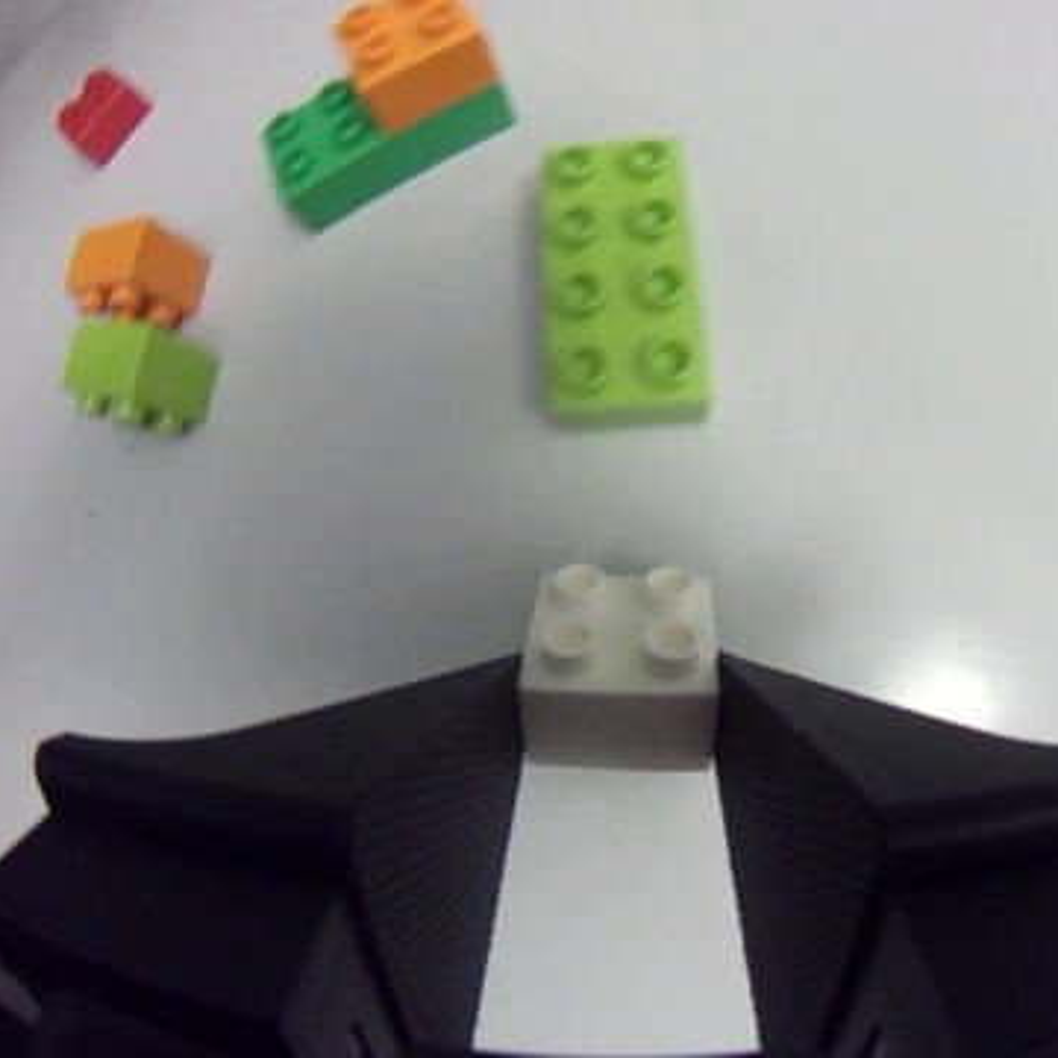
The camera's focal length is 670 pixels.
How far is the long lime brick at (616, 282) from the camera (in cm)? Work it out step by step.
Actual size ≈ 2.9 cm
Endpoints: (545, 287), (694, 277)
Size in pixels = sqrt((694 - 545)^2 + (287 - 277)^2) = 149 px
Distance = focal length * actual size / size in pixels = 670 * 2.9 / 149 = 13.0 cm
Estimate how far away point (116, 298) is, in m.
0.13
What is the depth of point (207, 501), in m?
0.15
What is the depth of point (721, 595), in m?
0.14
